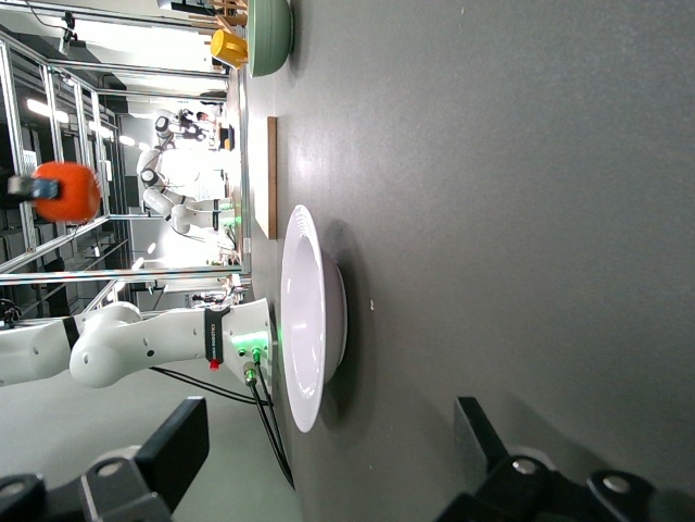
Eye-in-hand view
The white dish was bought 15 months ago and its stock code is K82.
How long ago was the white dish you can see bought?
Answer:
The white dish was bought 15 months ago.
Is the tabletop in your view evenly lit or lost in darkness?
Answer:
The tabletop is fairly evenly lit, with soft shadows and no areas lost in darkness.
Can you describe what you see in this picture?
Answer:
A sideways view shows a white oval dish on a grey surface, with a green container, a yellow cup and a piece of wood nearby, and white robot arms and metal framing in the background.
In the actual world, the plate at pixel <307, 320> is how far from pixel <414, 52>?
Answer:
31.5 cm.
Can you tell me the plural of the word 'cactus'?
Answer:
Cacti or cactuses
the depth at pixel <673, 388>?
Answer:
10.8 cm.
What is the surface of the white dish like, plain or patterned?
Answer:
Plain, smooth and glossy
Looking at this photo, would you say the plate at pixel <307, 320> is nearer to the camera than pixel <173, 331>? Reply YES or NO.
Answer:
YES.
